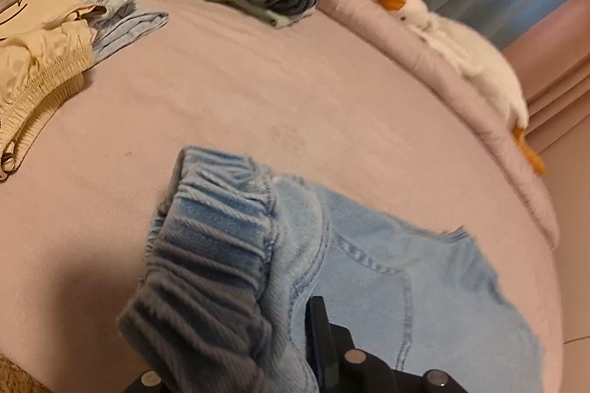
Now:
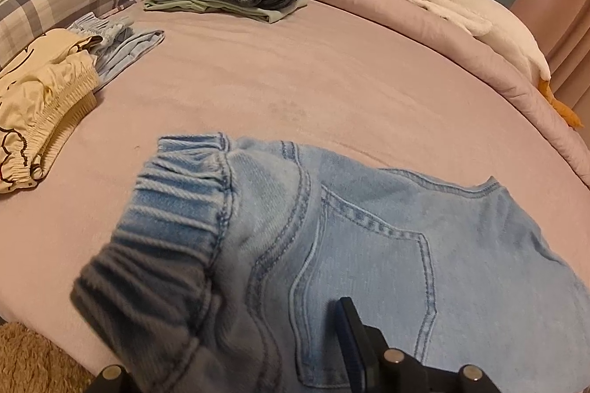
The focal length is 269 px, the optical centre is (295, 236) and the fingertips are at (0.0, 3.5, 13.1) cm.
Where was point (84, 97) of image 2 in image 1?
[73, 78]
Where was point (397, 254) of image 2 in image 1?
[383, 286]
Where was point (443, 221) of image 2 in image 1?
[419, 260]
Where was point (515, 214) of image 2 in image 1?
[478, 261]
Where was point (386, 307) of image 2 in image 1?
[373, 334]
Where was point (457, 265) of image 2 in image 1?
[427, 300]
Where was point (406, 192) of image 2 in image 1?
[390, 232]
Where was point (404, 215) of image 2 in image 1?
[389, 252]
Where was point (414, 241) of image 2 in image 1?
[397, 276]
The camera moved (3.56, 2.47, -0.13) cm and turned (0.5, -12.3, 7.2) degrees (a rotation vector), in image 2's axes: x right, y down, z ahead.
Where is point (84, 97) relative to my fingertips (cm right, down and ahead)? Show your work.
Match in image 1: (73, 78)
Lens distortion: large, but it has little effect on this depth
Corrected for the turn = (73, 78) rotated by (-0.5, 12.3, -7.2) degrees = (143, 124)
Disparity in x = 143 - 84 = 59 px
Pixels from centre = 143 - 295 = -152 px
Depth = (focal length * move right - pixels from centre * move ahead) / disparity = (269 * 3.56 - (-152) * (-0.13)) / 59 = (957.64 - 19.76) / 59 = 937.88 / 59 = 15.9 cm
Right of the camera: about -18.7 cm
Down from the camera: about -12.3 cm
Offset = (right, down, depth) - fingertips = (-18.7, -12.3, 15.9) - (0.0, 3.5, 13.1) = (-18.7, -15.8, 2.8) cm
Between the fingers? no
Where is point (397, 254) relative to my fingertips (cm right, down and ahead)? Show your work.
Match in image 1: (383, 286)
Lens distortion: small
Corrected for the turn = (383, 286) rotated by (-0.5, 12.3, -7.2) degrees = (460, 277)
Disparity in x = 460 - 397 = 63 px
Pixels from centre = 460 - 295 = 165 px
Depth = (focal length * move right - pixels from centre * move ahead) / disparity = (269 * 3.56 - 165 * (-0.13)) / 63 = (957.64 - (-21.45)) / 63 = 979.09 / 63 = 15.5 cm
Right of the camera: about 6.2 cm
Down from the camera: about 1.1 cm
Offset = (right, down, depth) - fingertips = (6.2, 1.1, 15.5) - (0.0, 3.5, 13.1) = (6.2, -2.4, 2.4) cm
Between the fingers? no
